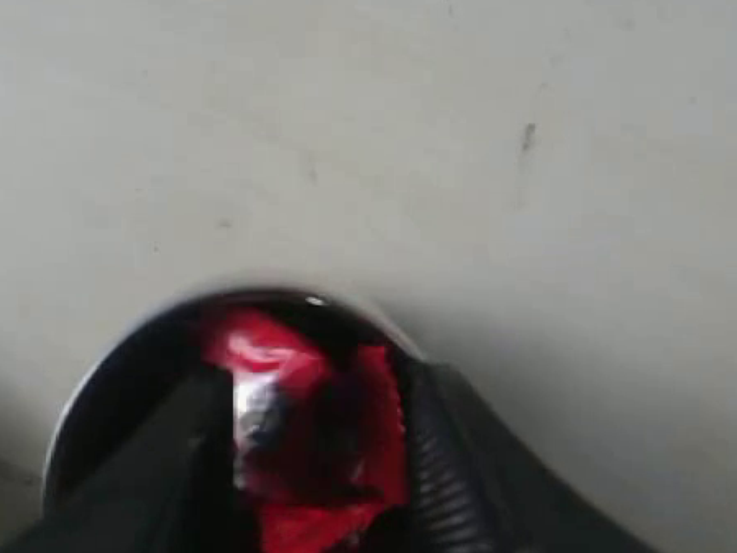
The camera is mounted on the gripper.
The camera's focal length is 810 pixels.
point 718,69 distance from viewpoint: 0.22 m.
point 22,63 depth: 0.20 m.
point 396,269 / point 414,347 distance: 0.02 m.
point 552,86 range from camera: 0.21 m.
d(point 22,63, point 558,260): 0.15 m.
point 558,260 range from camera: 0.21 m.
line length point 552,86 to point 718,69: 0.04 m.
